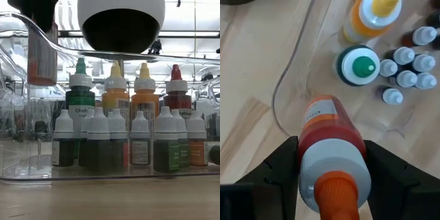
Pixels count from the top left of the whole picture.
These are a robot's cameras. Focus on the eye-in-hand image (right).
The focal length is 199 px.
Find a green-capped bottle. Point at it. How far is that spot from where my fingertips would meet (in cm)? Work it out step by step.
Where the fingertips would meet: pixel (331, 146), depth: about 11.0 cm
Green-capped bottle: pixel (359, 65), depth: about 14.8 cm
Forward = object depth - fingertip depth = 14.8 - 11.0 = 3.8 cm
Right of the fingertips: about 2.4 cm
Down from the fingertips: about -5.4 cm
Distance = sqrt(forward^2 + right^2 + down^2) = sqrt(3.8^2 + 2.4^2 + (-5.4)^2) = 7.0 cm
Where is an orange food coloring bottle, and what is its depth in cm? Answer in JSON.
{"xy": [329, 137], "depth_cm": 9.0}
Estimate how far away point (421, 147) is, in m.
0.264
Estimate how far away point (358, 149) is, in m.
0.089
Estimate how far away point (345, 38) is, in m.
0.229
